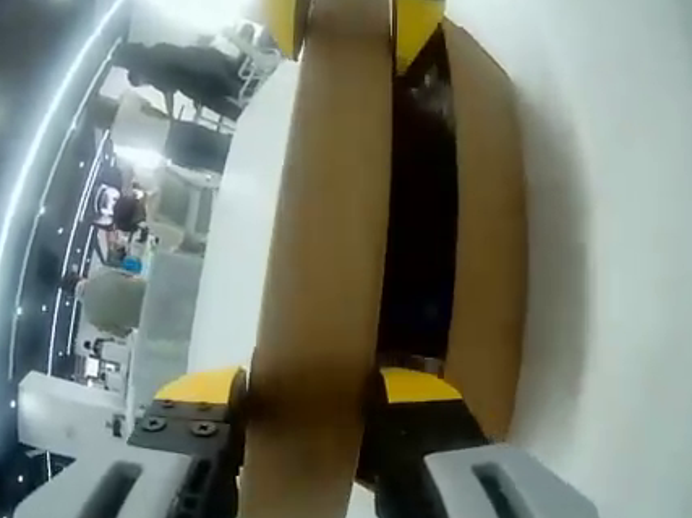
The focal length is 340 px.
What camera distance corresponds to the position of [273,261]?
11.9 cm

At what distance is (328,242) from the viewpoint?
121 millimetres

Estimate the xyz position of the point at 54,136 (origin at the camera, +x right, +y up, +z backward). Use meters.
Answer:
(-3.950, 1.586, -3.176)

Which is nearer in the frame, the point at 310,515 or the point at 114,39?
the point at 310,515

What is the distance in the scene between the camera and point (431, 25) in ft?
0.390

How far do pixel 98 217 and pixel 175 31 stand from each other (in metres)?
3.148

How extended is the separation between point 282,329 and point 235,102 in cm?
314.9

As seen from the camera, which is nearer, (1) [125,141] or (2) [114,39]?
(1) [125,141]

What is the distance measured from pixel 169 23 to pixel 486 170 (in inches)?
213.86

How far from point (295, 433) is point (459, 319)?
0.096 metres

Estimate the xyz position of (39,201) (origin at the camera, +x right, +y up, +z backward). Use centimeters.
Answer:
(-432.0, 69.6, -336.3)

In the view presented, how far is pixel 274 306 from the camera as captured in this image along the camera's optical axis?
0.116 meters

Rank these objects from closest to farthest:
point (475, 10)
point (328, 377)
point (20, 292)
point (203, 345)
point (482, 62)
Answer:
point (328, 377) < point (482, 62) < point (475, 10) < point (203, 345) < point (20, 292)

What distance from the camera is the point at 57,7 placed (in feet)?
6.655

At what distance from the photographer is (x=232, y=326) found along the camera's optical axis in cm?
63.9

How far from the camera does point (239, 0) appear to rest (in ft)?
11.484

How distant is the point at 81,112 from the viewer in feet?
11.411
